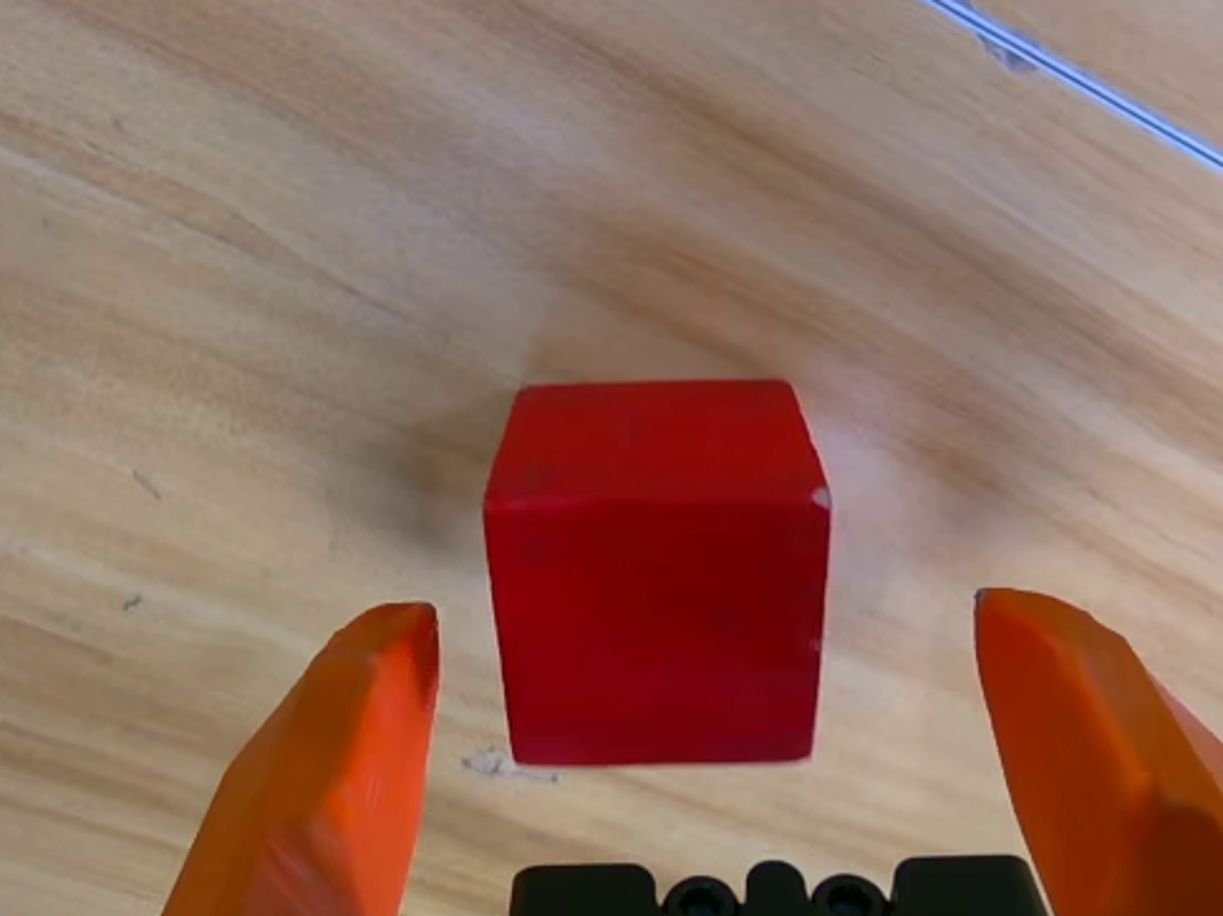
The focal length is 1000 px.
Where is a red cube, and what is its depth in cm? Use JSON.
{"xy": [656, 513], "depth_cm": 11.3}
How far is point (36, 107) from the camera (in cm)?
12.8
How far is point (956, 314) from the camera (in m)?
0.142
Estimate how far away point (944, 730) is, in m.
0.182
